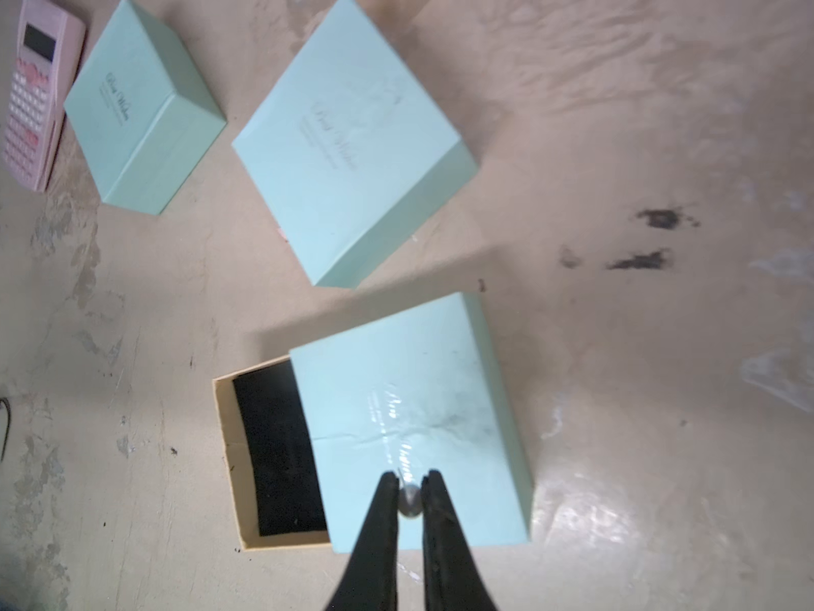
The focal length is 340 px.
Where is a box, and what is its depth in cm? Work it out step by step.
Location: (143, 111)
Opposite edges: (78, 74), (200, 158)
Size in pixels = sqrt((200 - 78)^2 + (158 - 74)^2) = 148 px
True size: about 10.3 cm
Depth = focal length * true size / size in pixels = 340 * 10.3 / 148 = 23.7 cm
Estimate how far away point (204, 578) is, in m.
0.244
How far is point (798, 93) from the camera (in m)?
0.130
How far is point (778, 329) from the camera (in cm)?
13.0
